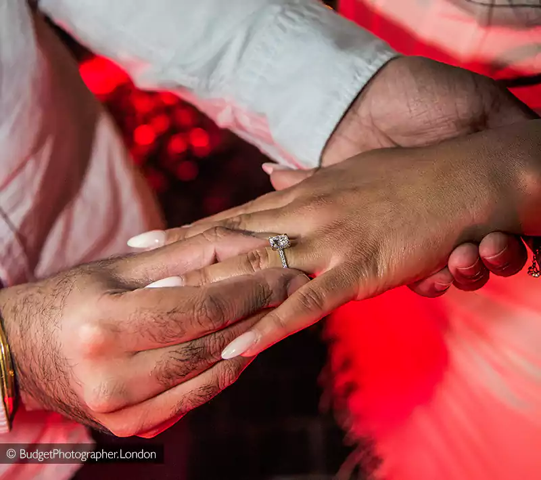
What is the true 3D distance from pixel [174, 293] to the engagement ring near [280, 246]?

7.4 centimetres

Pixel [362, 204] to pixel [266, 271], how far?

7.9 centimetres

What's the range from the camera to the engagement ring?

44.5 centimetres

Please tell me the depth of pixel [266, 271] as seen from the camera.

43.3 centimetres

